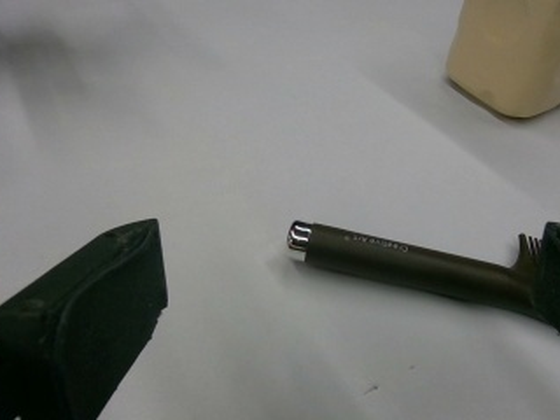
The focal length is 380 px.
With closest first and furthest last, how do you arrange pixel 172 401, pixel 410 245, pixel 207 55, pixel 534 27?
pixel 172 401
pixel 410 245
pixel 534 27
pixel 207 55

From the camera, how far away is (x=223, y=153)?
0.24 metres

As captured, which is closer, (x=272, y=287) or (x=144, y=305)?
(x=144, y=305)

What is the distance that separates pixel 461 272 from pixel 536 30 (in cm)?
15.8

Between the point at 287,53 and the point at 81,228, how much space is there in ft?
0.71

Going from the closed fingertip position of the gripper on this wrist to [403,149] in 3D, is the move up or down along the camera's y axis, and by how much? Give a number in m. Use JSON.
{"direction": "up", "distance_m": 0.045}

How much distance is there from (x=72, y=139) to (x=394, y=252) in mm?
211

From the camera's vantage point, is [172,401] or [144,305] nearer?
[144,305]

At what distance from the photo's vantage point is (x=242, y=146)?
244 mm

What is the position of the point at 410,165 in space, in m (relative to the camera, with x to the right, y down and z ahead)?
(0.081, -0.028, 0.228)

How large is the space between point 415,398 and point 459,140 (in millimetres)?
169

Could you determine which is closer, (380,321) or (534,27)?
(380,321)

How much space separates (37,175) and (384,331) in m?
0.21

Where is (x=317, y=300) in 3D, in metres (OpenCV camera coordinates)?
(0.017, 0.041, 0.171)

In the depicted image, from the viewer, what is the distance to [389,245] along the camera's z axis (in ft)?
0.55

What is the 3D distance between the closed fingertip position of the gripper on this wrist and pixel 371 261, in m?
0.06

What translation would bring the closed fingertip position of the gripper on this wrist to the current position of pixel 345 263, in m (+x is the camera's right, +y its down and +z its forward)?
(0.010, 0.017, 0.057)

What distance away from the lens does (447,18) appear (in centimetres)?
37.2

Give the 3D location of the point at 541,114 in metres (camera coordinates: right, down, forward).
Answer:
(0.191, -0.070, 0.259)

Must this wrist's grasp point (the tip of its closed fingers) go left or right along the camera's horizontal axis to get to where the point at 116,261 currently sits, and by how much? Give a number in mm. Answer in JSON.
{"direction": "left", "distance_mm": 49}

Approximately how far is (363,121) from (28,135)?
21.6 centimetres

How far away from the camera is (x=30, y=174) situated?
23.1 centimetres

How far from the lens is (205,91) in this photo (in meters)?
0.29

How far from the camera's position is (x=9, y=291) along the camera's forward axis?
18.1cm

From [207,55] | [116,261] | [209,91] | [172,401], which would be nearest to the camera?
[116,261]

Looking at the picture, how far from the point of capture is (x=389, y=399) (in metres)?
0.14

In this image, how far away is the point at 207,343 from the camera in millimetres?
161
